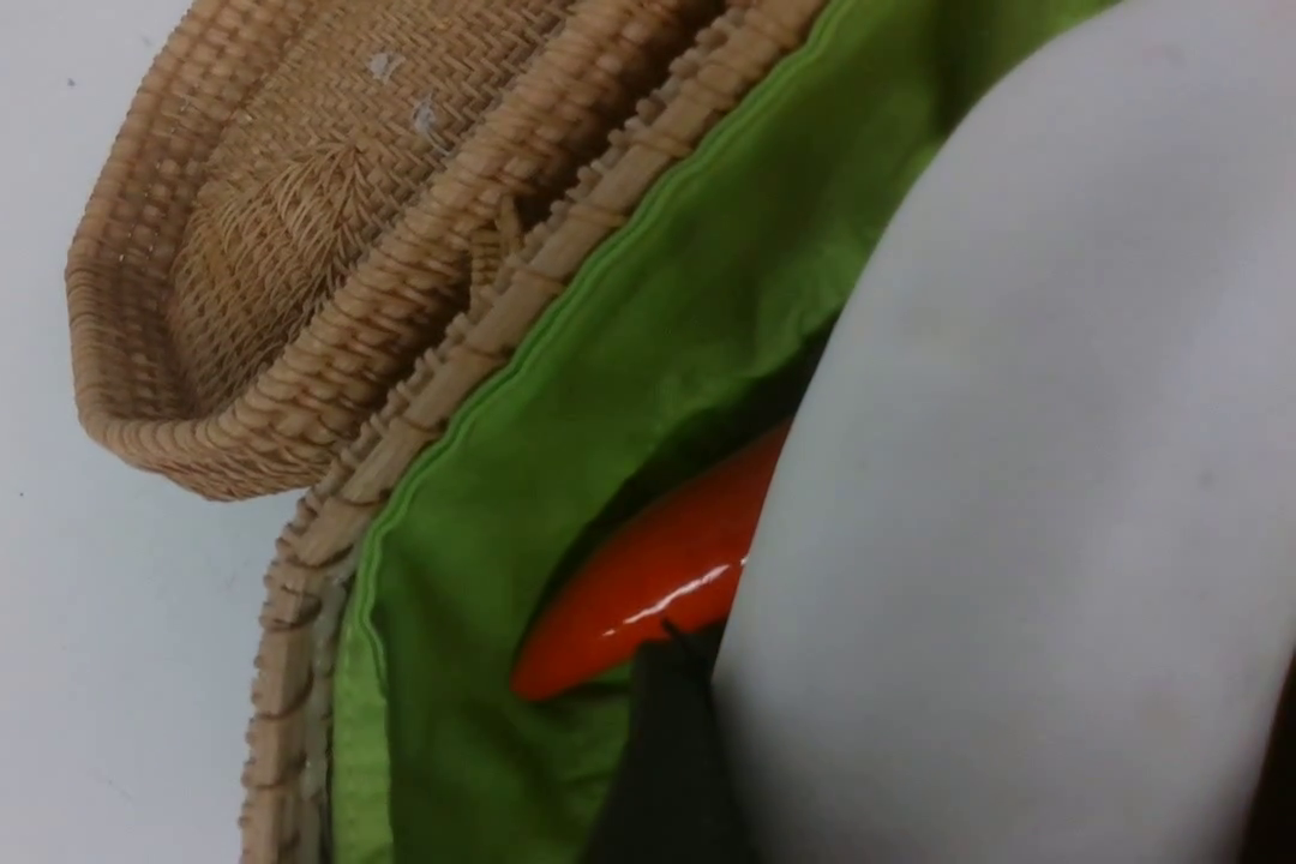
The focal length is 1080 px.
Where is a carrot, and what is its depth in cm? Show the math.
Pixel: (658, 577)
Edge pixels: (629, 523), (695, 629)
Size in the image = √((695 − 629)² + (629 − 523)²) = 125 px
True size ≈ 2.5 cm
Depth = focal length × true size / size in the image = 1080 × 2.5 / 125 = 21.6 cm
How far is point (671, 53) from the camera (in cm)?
18.8
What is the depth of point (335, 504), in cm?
17.5
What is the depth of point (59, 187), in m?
0.409
